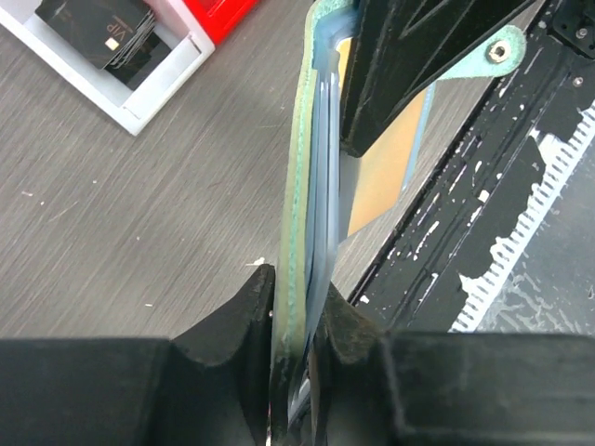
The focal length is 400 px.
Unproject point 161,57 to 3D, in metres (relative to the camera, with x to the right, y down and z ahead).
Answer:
(-0.142, -0.173, 0.417)

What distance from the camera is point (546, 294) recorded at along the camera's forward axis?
0.450 m

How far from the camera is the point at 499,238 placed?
1.469 feet

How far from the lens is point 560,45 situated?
1.532ft

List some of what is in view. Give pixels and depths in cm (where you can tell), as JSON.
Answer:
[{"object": "red bin", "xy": [221, 12]}, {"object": "white bin", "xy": [152, 88], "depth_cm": 37.9}, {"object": "holder", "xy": [303, 186], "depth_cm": 9.7}, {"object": "gold card", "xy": [379, 171], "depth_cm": 15.9}]

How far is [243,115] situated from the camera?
427mm

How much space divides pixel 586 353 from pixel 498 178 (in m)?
0.468

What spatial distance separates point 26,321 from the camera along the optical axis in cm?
39.6

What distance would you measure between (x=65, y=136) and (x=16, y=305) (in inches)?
6.98

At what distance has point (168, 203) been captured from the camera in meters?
0.416

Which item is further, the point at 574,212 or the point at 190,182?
the point at 574,212

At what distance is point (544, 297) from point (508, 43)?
37.8 cm

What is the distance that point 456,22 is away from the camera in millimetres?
119

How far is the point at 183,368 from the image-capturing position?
41 millimetres

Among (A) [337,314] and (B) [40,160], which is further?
(B) [40,160]

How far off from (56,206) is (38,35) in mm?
167

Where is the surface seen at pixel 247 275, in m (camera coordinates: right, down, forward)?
(-0.052, 0.055, 0.421)

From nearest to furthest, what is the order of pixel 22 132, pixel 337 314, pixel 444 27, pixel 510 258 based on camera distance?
pixel 337 314, pixel 444 27, pixel 22 132, pixel 510 258
